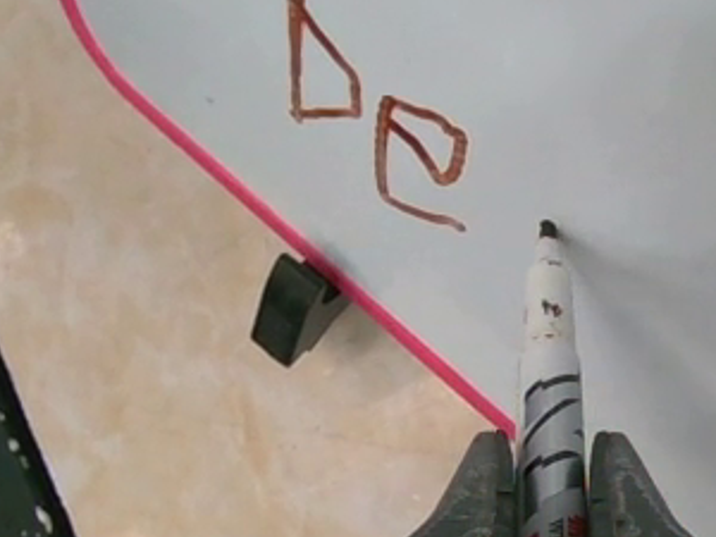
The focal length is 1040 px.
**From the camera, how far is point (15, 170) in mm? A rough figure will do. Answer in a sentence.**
The camera is 339mm from point (15, 170).

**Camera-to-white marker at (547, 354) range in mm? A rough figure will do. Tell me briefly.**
Approximately 152mm.

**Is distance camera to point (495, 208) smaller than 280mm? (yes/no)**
Yes.

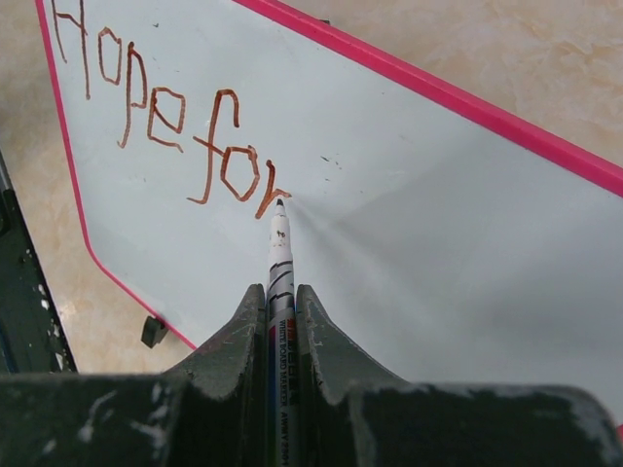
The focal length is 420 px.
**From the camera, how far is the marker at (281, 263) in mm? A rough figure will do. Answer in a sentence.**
The camera is 150mm from the marker at (281, 263).

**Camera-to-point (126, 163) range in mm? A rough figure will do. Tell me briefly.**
Approximately 263mm.

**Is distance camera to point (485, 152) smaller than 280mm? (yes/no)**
Yes.

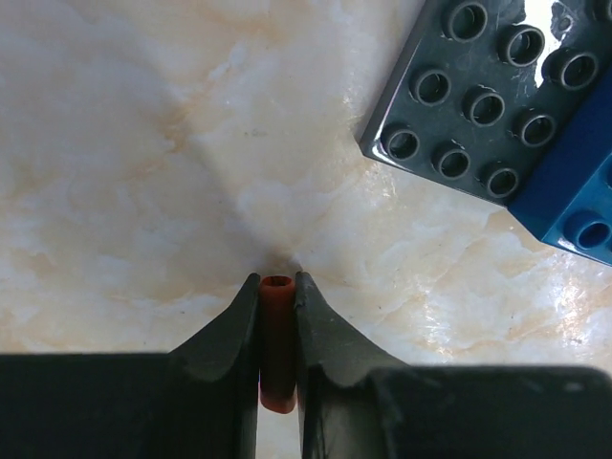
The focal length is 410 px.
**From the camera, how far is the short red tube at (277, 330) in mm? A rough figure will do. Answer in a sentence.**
The camera is 122mm from the short red tube at (277, 330).

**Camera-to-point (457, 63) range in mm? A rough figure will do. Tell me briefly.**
Approximately 107mm.

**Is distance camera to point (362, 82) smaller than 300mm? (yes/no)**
Yes.

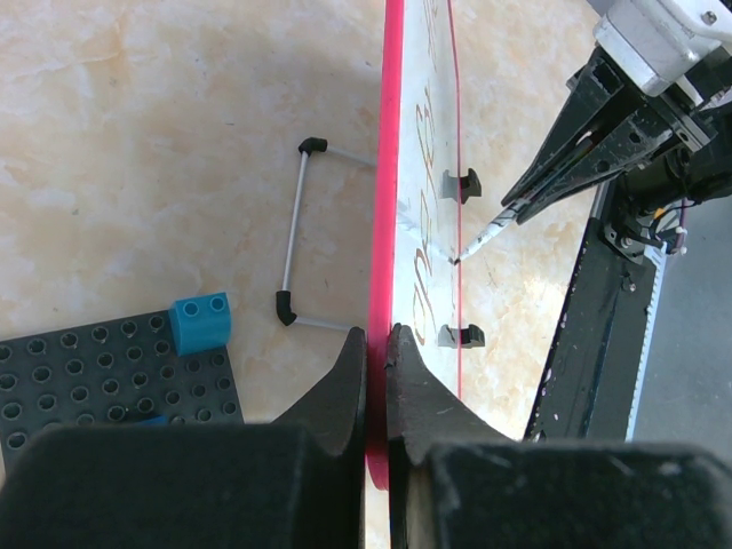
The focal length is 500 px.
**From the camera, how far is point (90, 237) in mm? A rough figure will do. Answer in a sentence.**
The camera is 321mm from point (90, 237).

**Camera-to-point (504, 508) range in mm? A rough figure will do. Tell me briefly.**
Approximately 31mm.

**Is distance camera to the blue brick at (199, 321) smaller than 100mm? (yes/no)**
No.

